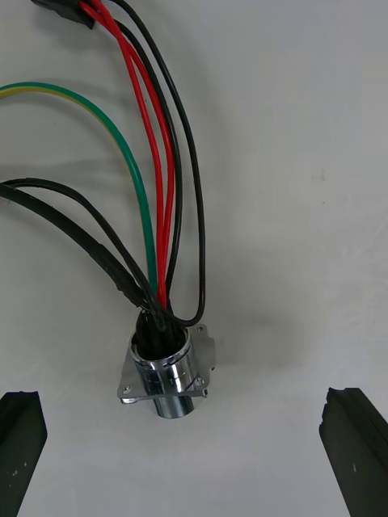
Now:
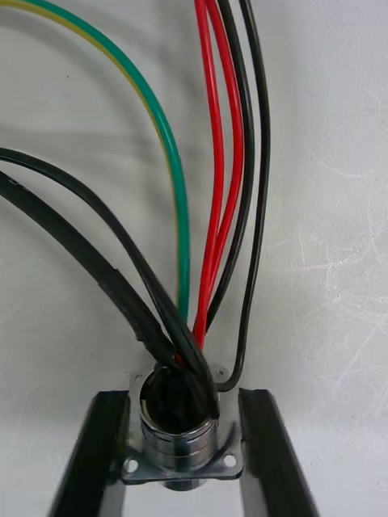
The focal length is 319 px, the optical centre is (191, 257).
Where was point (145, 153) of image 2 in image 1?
[122, 169]
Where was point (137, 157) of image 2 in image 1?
[117, 172]
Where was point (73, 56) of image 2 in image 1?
[68, 114]
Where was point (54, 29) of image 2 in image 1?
[54, 100]
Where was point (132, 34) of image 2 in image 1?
[102, 92]
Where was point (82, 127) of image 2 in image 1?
[79, 159]
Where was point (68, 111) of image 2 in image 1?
[68, 150]
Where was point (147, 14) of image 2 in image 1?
[109, 78]
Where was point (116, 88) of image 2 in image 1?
[97, 129]
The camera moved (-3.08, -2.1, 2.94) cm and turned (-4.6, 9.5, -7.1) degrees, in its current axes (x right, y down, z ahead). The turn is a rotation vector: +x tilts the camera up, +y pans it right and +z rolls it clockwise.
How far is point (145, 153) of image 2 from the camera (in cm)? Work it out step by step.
Same point in image 1: (122, 169)
Lens distortion: small
Without the rotation = (122, 169) rotated by (4.6, -9.5, 7.1) degrees = (76, 124)
Shift in x = 76 − 145 = -69 px
Pixels from centre = 76 − 191 = -115 px
Depth = (focal length × move right − pixels from centre × move ahead) ÷ shift = (319 × (-3.08) − (-115) × 2.94) ÷ (-69) = (-982.52 − (-338.1)) ÷ (-69) = -644.42 ÷ (-69) = 9.3 cm
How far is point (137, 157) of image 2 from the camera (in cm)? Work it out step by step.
Same point in image 1: (117, 172)
Lens distortion: small
Without the rotation = (117, 172) rotated by (4.6, -9.5, 7.1) degrees = (70, 126)
Shift in x = 70 − 137 = -67 px
Pixels from centre = 70 − 191 = -121 px
Depth = (focal length × move right − pixels from centre × move ahead) ÷ shift = (319 × (-3.08) − (-121) × 2.94) ÷ (-67) = (-982.52 − (-355.74)) ÷ (-67) = -626.78 ÷ (-67) = 9.4 cm
